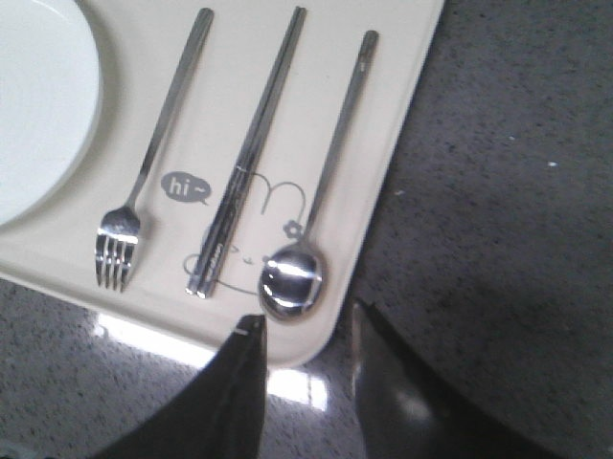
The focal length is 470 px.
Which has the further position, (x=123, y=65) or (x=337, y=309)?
(x=123, y=65)

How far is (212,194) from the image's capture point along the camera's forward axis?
287mm

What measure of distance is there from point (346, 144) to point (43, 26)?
0.212 metres

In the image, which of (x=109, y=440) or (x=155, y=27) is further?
(x=155, y=27)

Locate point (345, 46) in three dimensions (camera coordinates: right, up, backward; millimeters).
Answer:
(26, 107, -295)

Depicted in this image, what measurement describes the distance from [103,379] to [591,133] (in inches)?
12.44

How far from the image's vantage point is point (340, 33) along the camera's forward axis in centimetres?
29.7

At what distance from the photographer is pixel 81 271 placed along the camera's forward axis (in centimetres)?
28.6

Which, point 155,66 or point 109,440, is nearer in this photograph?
point 109,440

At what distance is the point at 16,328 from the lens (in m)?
0.286

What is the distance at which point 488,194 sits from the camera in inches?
10.78

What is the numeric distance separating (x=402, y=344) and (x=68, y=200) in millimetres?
263

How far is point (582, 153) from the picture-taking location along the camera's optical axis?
273 mm

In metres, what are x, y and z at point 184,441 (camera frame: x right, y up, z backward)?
(-0.016, -0.030, -0.065)

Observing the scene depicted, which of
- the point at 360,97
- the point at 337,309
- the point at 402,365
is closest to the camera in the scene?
the point at 402,365

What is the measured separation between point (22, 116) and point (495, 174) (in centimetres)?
29.4

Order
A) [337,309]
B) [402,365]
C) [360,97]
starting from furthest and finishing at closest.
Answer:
1. [360,97]
2. [337,309]
3. [402,365]

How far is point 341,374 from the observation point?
26.6 cm

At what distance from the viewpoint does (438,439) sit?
0.064 m

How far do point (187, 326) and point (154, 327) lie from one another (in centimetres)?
1.9

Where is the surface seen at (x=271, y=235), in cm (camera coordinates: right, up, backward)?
(-1.9, -1.0, -28.1)

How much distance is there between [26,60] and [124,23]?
2.68 inches

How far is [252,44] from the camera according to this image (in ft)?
0.986
